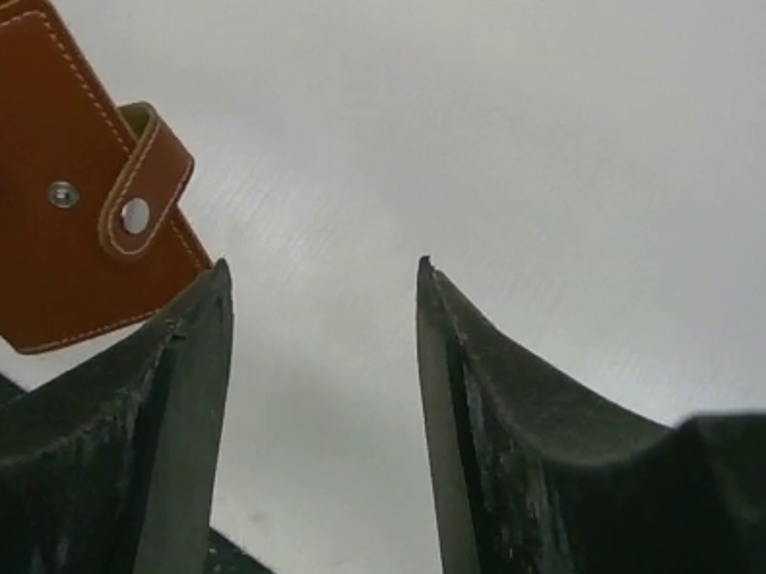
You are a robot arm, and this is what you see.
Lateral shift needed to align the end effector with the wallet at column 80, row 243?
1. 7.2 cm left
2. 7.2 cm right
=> 1.
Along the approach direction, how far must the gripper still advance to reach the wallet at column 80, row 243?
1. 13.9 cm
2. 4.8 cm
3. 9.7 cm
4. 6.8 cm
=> 2.
